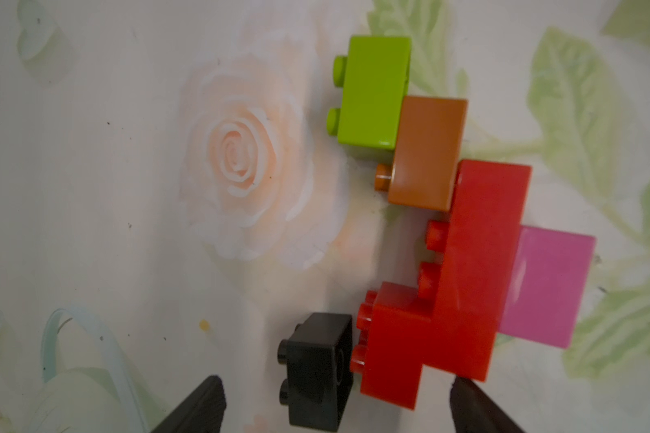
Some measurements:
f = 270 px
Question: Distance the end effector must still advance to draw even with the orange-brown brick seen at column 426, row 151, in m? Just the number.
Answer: 0.030

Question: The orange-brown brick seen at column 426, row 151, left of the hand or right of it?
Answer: right

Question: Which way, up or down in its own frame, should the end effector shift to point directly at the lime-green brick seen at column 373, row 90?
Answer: up

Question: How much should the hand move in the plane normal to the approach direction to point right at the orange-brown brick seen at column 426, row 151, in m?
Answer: right: 0.028, up: 0.071

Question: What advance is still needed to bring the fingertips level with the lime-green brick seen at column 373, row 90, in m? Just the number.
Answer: 0.041

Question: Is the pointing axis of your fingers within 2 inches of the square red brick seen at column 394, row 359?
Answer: Yes

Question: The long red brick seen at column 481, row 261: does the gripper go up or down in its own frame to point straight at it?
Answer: up

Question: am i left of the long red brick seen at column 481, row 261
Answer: Yes

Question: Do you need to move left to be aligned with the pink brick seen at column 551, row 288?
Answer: No

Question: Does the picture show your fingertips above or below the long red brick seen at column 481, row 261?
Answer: Below

